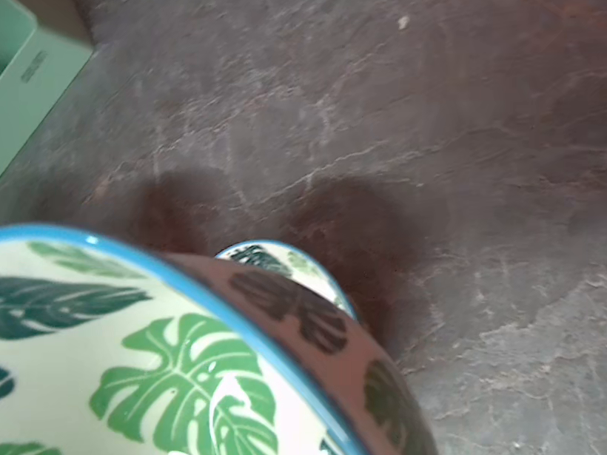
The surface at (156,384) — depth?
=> 146mm
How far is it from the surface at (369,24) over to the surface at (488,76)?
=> 86mm
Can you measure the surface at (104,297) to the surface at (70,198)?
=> 371mm
